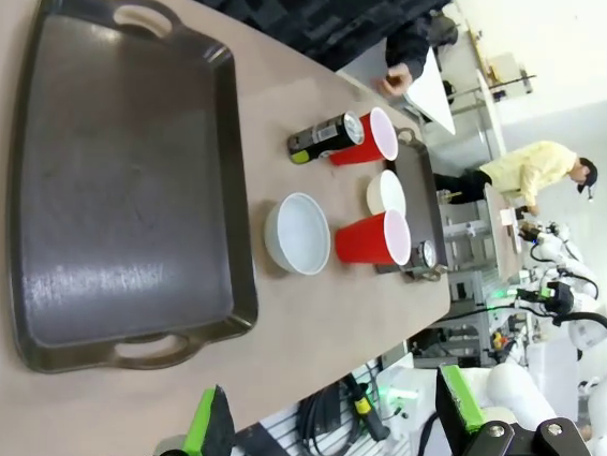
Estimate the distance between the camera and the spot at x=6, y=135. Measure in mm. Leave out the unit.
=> 274
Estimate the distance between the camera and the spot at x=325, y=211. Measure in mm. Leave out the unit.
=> 705
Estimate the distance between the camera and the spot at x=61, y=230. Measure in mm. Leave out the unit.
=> 318
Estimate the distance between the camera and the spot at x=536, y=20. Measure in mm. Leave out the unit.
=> 3380
